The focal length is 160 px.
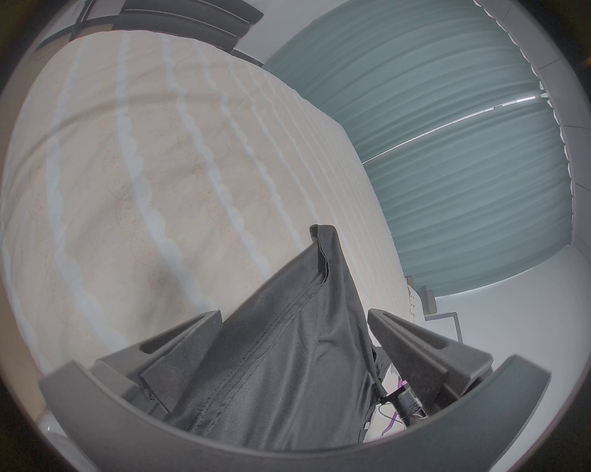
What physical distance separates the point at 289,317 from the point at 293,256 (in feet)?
0.262

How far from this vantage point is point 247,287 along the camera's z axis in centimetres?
15.3

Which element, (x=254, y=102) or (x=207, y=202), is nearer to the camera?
(x=207, y=202)

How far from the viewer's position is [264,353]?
0.139m

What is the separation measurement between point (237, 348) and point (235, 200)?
0.497ft

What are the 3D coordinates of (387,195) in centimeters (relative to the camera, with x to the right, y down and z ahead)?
(85.5, -37.3, 133.2)

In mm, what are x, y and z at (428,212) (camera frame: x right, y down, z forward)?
(1214, -218, 1186)

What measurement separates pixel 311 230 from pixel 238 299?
0.538 ft

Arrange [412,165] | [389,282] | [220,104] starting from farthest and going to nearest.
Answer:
[412,165], [389,282], [220,104]

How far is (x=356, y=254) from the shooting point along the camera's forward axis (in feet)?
1.324

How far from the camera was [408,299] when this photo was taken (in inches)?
42.65

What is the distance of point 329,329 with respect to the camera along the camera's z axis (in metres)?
0.226

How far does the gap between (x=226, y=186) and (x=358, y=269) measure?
34.8cm

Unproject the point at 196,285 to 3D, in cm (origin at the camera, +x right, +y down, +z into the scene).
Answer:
(-8.2, 4.1, 11.7)

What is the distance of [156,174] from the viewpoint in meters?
0.109

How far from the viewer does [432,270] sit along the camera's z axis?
136.8 centimetres

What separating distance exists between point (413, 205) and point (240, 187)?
5.161 ft

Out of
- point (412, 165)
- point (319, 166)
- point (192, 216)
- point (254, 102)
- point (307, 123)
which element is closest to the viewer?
point (192, 216)

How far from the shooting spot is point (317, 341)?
0.200 m

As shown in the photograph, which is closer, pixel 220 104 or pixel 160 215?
pixel 160 215

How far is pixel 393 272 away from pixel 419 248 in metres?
0.874

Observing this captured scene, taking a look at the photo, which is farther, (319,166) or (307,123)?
(307,123)

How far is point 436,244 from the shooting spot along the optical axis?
124.5 centimetres
